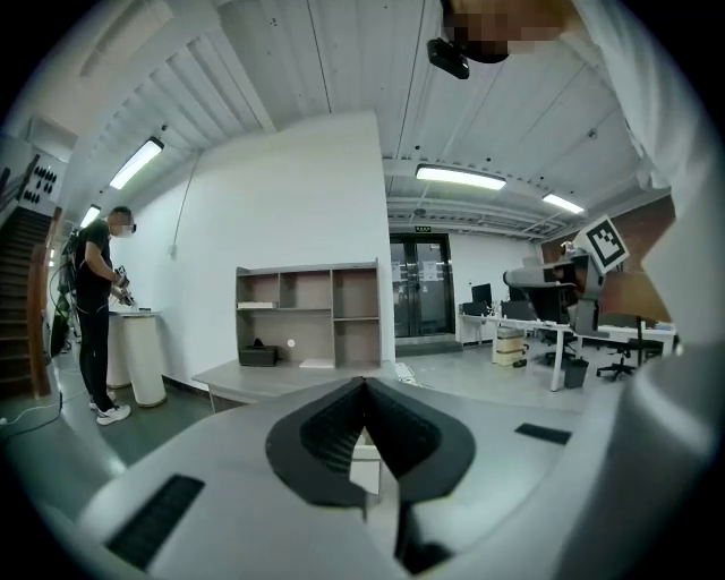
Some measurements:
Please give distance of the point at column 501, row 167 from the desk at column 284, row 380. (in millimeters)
3540 mm

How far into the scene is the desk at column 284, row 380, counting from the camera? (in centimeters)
72.7 cm

